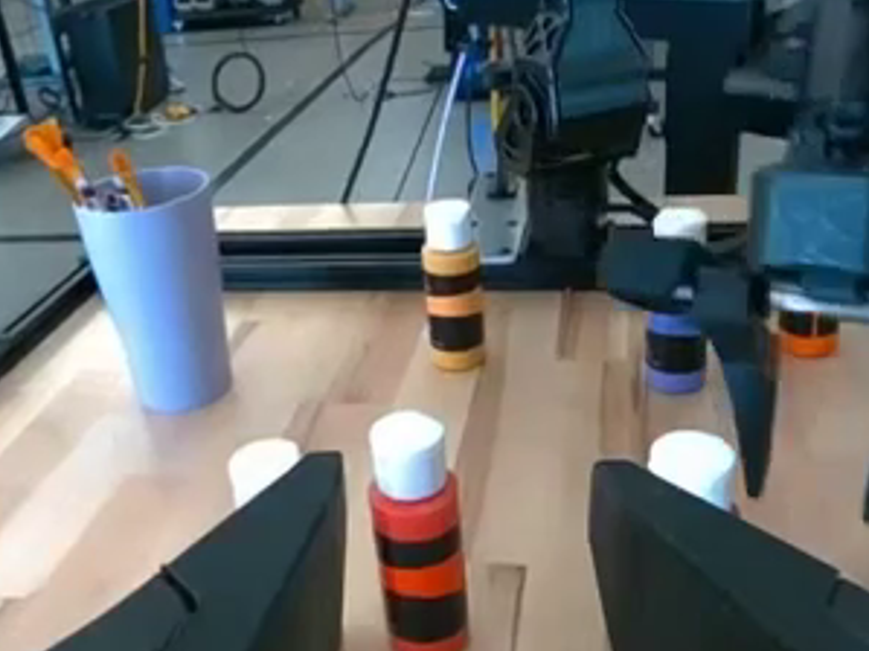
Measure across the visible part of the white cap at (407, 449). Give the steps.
Physical size ~ 3.2 cm
Opposite edges: (404, 411), (412, 500)
Apparent size = sqrt((412 - 404)**2 + (500 - 411)**2) = 89 px
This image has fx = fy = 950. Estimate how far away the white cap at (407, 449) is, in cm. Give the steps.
Distance from the camera = focal length * physical size / apparent size = 950 * 3.2 / 89 = 34.2 cm
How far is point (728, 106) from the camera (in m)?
0.889
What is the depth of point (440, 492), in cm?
34.1
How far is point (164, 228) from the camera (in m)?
0.503
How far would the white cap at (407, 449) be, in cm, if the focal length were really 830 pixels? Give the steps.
Distance from the camera = focal length * physical size / apparent size = 830 * 3.2 / 89 = 29.8 cm
